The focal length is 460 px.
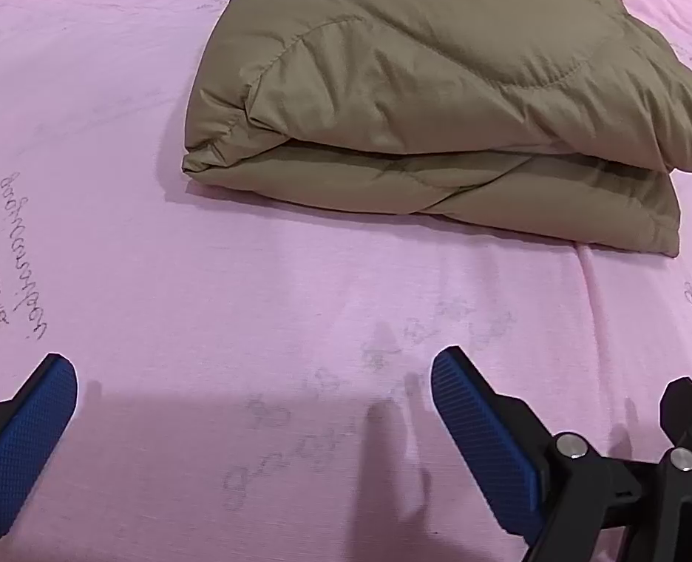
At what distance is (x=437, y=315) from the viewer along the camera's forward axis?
163 mm

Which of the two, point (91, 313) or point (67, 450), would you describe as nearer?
point (67, 450)

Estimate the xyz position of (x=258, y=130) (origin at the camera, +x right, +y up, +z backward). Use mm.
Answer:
(-32, 57, -163)

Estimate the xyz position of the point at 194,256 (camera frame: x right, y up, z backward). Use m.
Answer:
(-0.059, 0.009, -0.171)

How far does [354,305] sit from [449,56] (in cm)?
9.5

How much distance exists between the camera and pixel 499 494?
0.084m

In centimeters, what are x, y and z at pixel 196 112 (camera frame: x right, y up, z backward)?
(-6.0, 6.8, -16.8)

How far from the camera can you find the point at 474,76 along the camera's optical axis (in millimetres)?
145

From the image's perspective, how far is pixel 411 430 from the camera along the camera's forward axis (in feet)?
0.447

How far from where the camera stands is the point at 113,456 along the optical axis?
0.391 ft

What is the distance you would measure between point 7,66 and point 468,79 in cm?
35.1

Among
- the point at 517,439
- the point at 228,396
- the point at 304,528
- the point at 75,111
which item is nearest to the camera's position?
the point at 517,439

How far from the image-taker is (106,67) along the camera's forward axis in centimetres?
26.4

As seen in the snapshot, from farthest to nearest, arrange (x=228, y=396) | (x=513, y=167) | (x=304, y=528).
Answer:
(x=513, y=167) → (x=228, y=396) → (x=304, y=528)

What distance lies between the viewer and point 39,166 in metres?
0.195

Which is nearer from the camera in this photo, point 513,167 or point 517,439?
point 517,439

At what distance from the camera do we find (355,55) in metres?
0.152

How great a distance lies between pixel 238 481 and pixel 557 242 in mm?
160

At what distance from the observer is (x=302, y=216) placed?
18.8cm

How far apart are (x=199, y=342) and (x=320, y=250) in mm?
59

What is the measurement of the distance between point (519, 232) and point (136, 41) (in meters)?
0.305

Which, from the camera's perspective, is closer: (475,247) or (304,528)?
(304,528)

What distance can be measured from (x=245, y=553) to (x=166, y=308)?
0.090m
